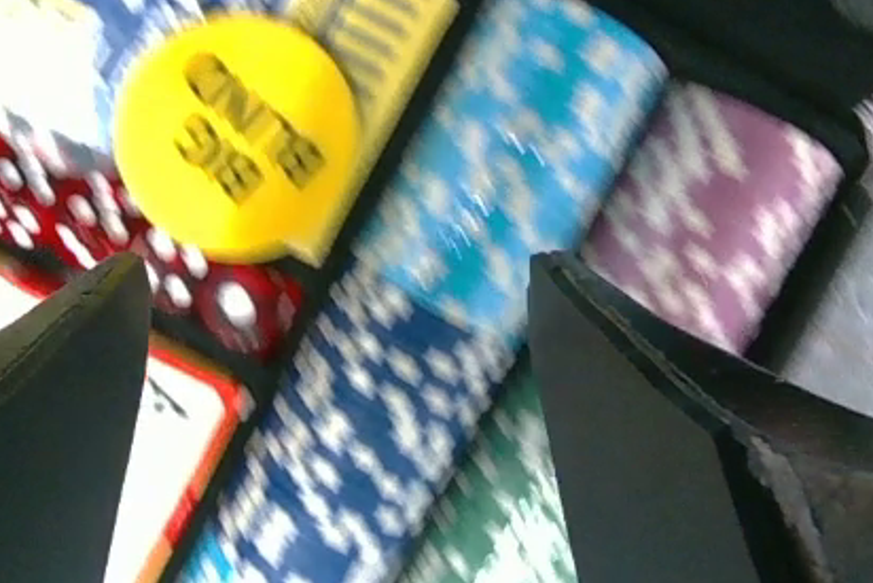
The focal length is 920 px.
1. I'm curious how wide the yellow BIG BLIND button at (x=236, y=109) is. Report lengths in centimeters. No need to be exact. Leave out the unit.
5
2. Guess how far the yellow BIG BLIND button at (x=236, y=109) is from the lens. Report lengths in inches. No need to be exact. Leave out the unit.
7
